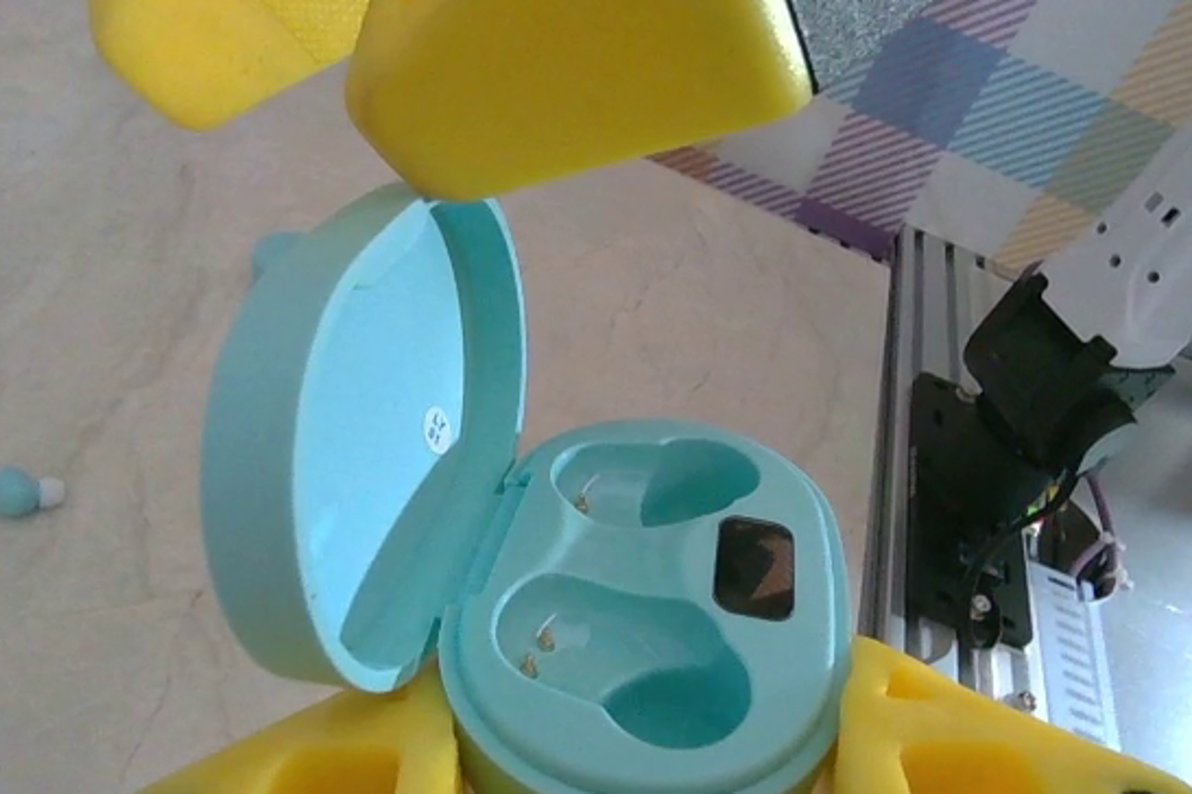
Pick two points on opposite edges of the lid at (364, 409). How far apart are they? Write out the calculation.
Physical size ≈ 4.3 cm
Edge pixels: (312, 680), (407, 190)
Size in the image = √((407 − 312)² + (680 − 190)²) = 499 px
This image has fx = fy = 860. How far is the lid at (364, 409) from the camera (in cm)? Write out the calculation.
Distance = focal length × physical size ÷ size in the image = 860 × 4.3 ÷ 499 = 7.4 cm
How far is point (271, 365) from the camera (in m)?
0.06
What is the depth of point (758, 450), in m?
0.11
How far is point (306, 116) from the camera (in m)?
0.59
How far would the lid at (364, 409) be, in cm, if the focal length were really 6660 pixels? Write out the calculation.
Distance = focal length × physical size ÷ size in the image = 6660 × 4.3 ÷ 499 = 57.4 cm
